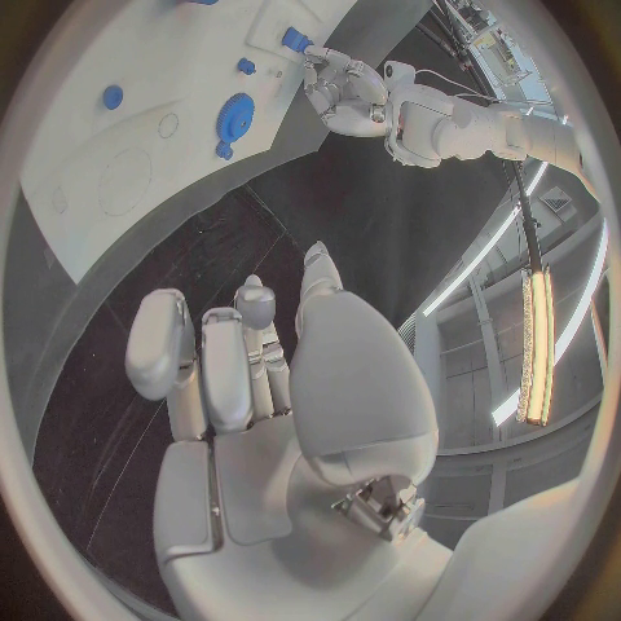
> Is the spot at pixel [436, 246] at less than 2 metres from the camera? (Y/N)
Y.
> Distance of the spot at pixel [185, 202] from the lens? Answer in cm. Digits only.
22.6
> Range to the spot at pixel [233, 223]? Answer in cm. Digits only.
79.2
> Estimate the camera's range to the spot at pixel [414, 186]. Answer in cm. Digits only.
77.3
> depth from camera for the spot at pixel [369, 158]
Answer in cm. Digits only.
74.2
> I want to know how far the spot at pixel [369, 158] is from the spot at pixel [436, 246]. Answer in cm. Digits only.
61.9
